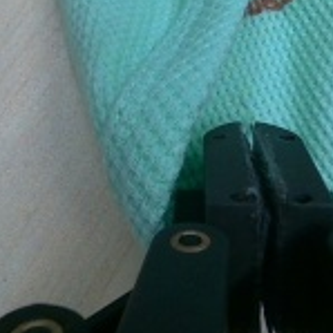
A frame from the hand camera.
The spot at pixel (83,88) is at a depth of 4 in.
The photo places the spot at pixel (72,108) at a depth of 5 in.
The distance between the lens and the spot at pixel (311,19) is 4 in.
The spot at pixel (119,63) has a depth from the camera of 4 in.
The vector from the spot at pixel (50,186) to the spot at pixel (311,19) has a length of 3 in.
